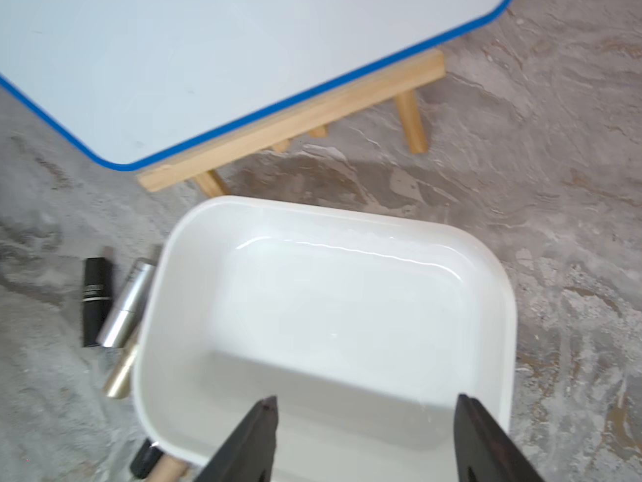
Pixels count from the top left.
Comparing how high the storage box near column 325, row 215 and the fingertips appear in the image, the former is higher.
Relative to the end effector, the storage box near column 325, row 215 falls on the left.
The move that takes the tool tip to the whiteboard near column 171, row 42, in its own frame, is 0.120 meters to the left, 0.094 meters up and 0.151 meters forward.
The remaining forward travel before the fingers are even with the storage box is 0.143 meters.
